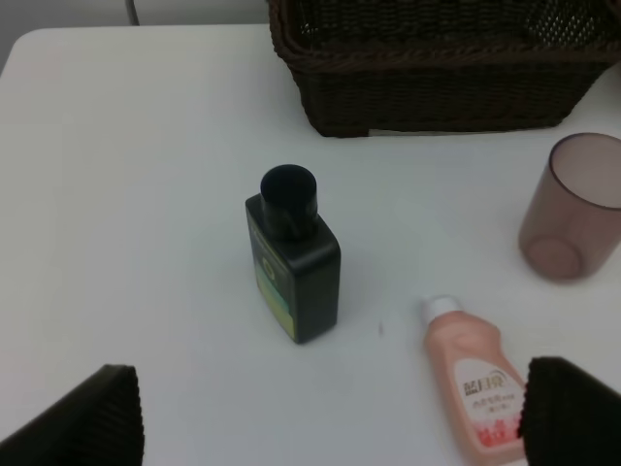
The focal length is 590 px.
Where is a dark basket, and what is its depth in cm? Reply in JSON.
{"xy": [437, 87], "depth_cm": 50.4}
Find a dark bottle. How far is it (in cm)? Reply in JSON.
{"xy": [296, 263], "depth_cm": 34.8}
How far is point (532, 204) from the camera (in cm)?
44.3
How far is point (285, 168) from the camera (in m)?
0.343
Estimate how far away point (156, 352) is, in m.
0.427
